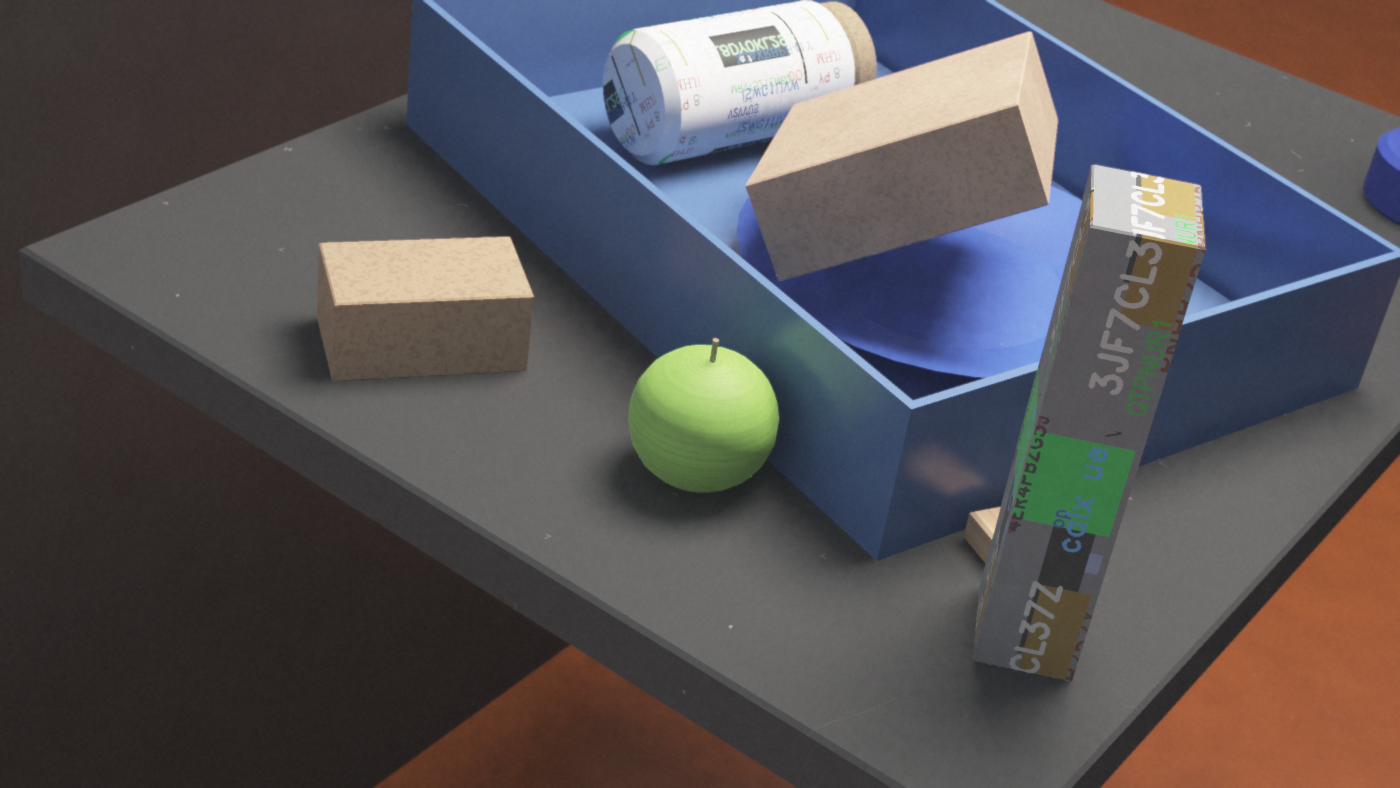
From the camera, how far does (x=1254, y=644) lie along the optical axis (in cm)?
201.0

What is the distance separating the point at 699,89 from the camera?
3.401 ft

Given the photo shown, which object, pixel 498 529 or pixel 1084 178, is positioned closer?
pixel 498 529

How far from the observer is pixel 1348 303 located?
0.937 m

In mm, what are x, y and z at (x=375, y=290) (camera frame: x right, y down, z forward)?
(-137, -44, 871)

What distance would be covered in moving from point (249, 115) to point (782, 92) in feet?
1.162

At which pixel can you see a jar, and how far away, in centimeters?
(729, 76), 104.6 centimeters

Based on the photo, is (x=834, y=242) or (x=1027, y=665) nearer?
(x=1027, y=665)

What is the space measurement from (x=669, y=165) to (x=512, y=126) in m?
0.115

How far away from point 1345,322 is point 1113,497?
269 millimetres

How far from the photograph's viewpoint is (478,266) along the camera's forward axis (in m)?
0.898

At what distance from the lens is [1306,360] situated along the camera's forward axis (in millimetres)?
943

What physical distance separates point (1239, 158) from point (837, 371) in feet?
0.989

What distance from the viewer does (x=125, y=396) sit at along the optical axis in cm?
125.2

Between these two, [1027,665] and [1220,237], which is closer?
[1027,665]

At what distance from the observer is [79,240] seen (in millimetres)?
948

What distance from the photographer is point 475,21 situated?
3.503 ft

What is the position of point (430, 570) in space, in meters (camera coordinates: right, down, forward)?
(-0.213, 0.140, 1.627)
